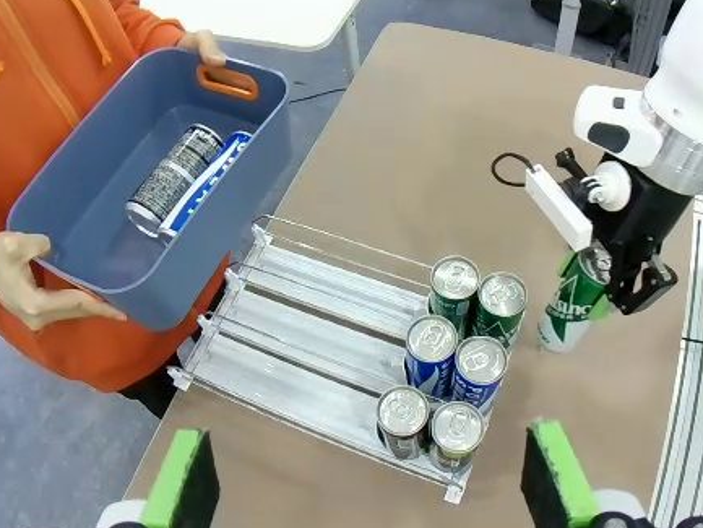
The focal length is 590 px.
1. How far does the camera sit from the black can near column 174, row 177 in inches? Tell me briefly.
Somewhere near 22.8 inches.
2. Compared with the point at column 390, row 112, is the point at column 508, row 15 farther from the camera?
yes
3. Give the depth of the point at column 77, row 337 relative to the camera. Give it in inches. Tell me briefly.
Looks like 26.8 inches.
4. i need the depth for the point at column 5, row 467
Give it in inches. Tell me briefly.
The point at column 5, row 467 sits about 61.6 inches away.
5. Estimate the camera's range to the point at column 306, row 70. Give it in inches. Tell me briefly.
Maybe 92.9 inches.
